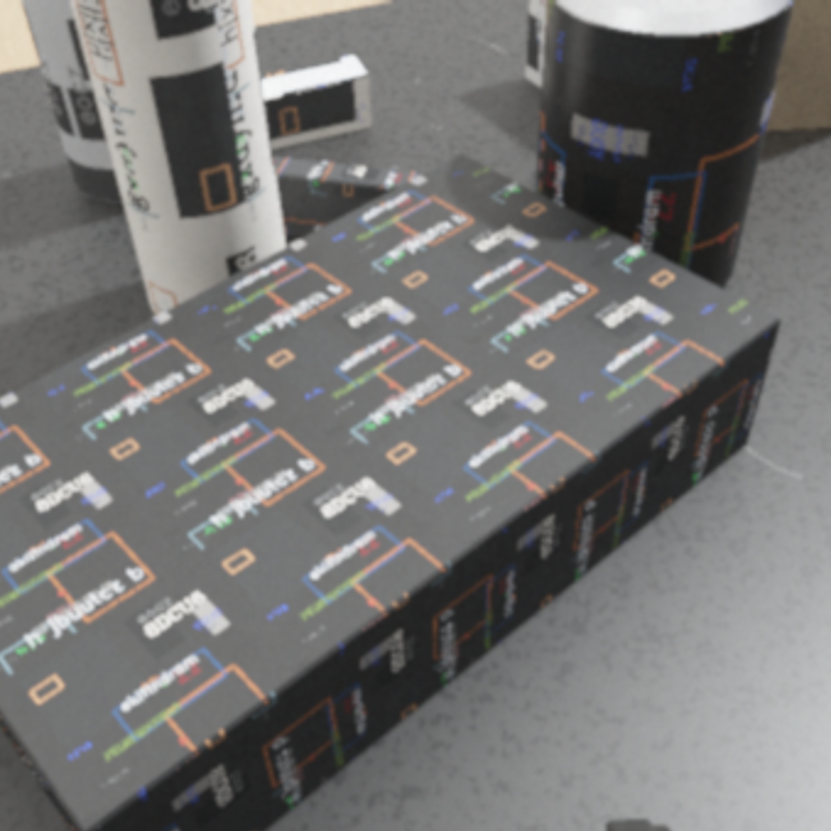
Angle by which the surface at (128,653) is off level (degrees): 0
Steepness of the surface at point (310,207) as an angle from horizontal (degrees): 90
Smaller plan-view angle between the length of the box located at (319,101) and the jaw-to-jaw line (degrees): 16
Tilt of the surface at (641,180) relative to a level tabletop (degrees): 90
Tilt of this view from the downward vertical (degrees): 46
